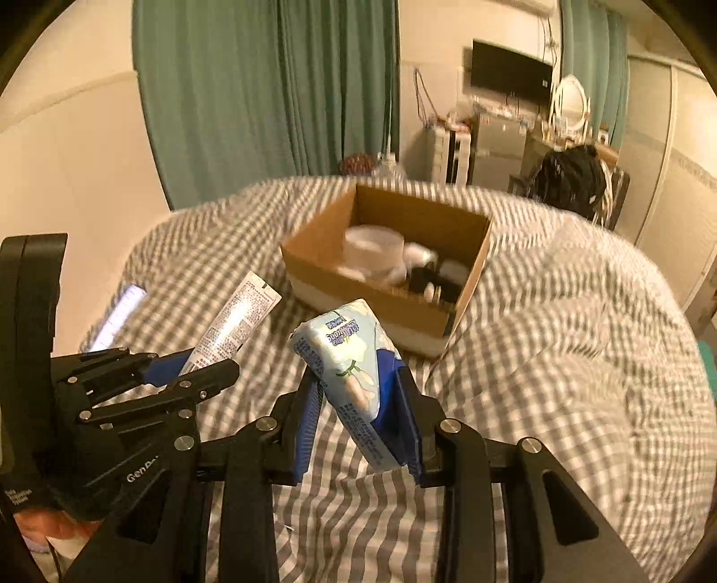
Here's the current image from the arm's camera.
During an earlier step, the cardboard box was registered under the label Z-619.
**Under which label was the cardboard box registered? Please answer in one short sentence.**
The cardboard box was registered under the label Z-619.

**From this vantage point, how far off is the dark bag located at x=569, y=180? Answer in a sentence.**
The dark bag located at x=569, y=180 sits about 0.976 m away.

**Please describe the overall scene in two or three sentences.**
The photo shows a bedroom in which a bed is covered with a checked spread, and an open cardboard box containing assorted items rests on it. In the foreground, black gripper jaws hold a pale blue soft pack, while another gripper at the left holds a white printed packet. Green curtains, a wall-mounted screen and various furnishings are visible in the background.

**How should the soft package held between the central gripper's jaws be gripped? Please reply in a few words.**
Gently, without crushing it.

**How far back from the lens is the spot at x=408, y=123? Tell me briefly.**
1.873 m from the camera.

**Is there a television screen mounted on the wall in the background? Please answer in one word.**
Yes

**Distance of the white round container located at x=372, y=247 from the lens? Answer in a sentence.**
It's about 0.354 m away.

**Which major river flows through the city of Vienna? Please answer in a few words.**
The Danube River

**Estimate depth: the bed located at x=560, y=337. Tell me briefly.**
Somewhere near 0.263 m.

